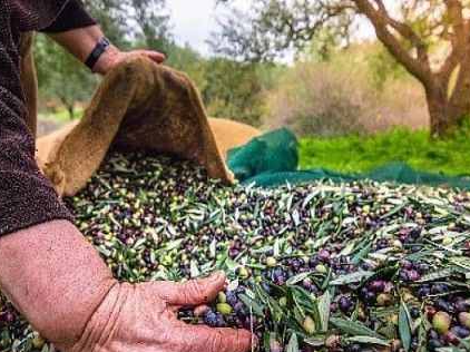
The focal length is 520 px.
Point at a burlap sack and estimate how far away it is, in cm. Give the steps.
Location: (133, 124)
Endpoints: (28, 121), (260, 133)
Size in the image = sqrt((260 - 28)^2 + (133 - 121)^2) = 232 px
Actual size ≈ 65.0 cm
Distance from the camera = focal length * actual size / size in the image = 520 * 65.0 / 232 = 145.7 cm
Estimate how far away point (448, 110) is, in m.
1.790
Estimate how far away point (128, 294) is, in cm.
76.7
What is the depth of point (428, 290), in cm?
73.9
